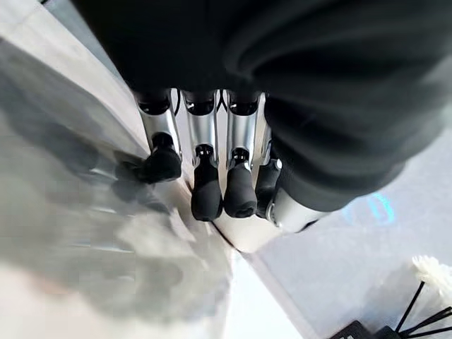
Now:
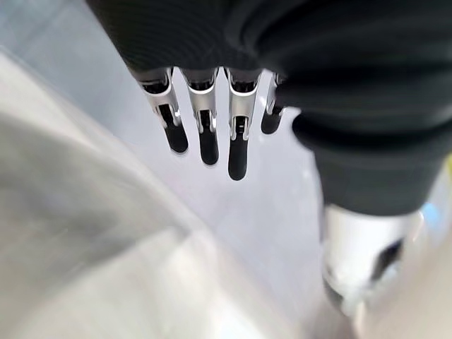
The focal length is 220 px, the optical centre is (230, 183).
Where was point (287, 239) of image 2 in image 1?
hidden
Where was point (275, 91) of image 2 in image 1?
on the gripper
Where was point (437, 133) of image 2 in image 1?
on the gripper
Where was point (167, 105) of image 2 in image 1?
on the gripper
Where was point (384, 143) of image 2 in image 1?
on the gripper
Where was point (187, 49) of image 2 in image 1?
on the gripper
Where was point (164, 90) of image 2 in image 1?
on the gripper
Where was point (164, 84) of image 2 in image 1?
on the gripper
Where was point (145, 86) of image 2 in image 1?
on the gripper
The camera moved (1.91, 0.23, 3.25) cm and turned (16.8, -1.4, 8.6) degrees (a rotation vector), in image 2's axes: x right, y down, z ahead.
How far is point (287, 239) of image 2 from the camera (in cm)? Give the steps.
Same point in image 1: hidden, so can't triangulate
Estimated depth ≈ 19.2 cm
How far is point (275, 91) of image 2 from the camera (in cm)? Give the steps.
Same point in image 1: it moves with the camera, so can't triangulate
Estimated depth ≈ 6.5 cm
